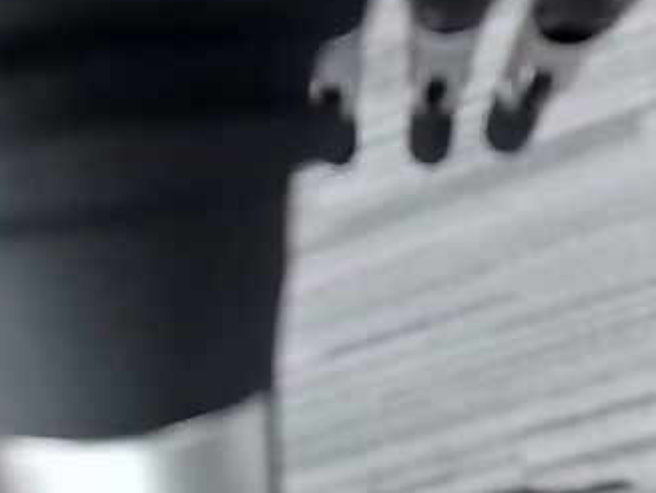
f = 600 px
At what distance from the camera does the point at (446, 447) appear?
Options: 106.9 centimeters | 192.9 centimeters | 59.2 centimeters | 32.8 centimeters
59.2 centimeters

Which of these is closer to the viewer: the point at (17, 395) or the point at (311, 355)?
Options: the point at (311, 355) | the point at (17, 395)
the point at (17, 395)

What is the distance between the camera and the point at (422, 443)?
Options: 114.2 centimeters | 60.0 centimeters | 217.4 centimeters
60.0 centimeters

The point at (311, 355) is how far from the point at (17, 395)?
Options: 28.5 centimeters | 274.3 centimeters | 128.9 centimeters | 60.6 centimeters
60.6 centimeters

What's the distance between the point at (422, 443) and the point at (330, 245)?
Options: 215.8 centimeters | 104.6 centimeters | 24.6 centimeters | 50.7 centimeters
24.6 centimeters

How much greater is the camera distance to the point at (330, 245) than to the point at (404, 451)?
Options: 10.0 centimeters | 5.9 centimeters
10.0 centimeters

How far into the scene is the point at (450, 257), counting from the camera?
Options: 10.3 centimeters | 65.7 centimeters | 19.2 centimeters | 35.5 centimeters
65.7 centimeters

